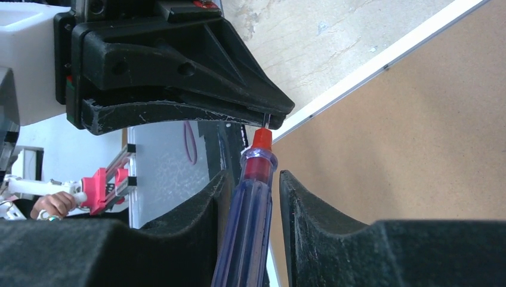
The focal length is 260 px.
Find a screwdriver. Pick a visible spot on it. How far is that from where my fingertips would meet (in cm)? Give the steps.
Where the fingertips would meet: at (255, 174), depth ≈ 15.0 cm
Screwdriver: at (239, 270), depth ≈ 9.8 cm
Ahead = object depth − fingertip depth = 9.8 − 15.0 = -5.2 cm
Right of the fingertips ≈ -0.5 cm
Down from the fingertips ≈ 3.2 cm
Distance = √(ahead² + right² + down²) = √((-5.2)² + (-0.5)² + 3.2²) = 6.1 cm
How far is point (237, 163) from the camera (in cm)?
43.4
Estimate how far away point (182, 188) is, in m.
0.564
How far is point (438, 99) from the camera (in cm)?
22.4
